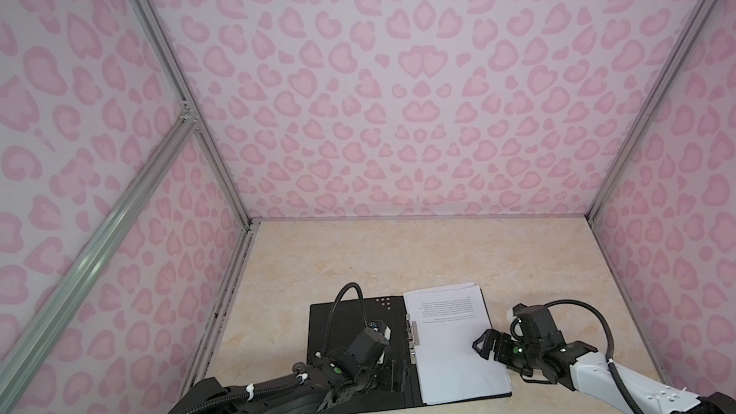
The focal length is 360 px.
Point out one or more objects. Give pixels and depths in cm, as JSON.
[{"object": "diagonal aluminium frame bar", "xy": [33, 337], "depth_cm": 53.2}]
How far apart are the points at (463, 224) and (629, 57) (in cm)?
61.4
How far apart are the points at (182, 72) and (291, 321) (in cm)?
67.7
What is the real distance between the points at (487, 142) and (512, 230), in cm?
31.4
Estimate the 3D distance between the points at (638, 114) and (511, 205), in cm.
42.5
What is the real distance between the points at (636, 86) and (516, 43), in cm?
34.0
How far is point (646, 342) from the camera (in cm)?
99.5
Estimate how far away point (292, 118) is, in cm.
99.1
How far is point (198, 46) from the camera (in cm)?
85.2
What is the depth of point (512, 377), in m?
0.883
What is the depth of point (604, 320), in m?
0.711
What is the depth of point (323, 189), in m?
1.173
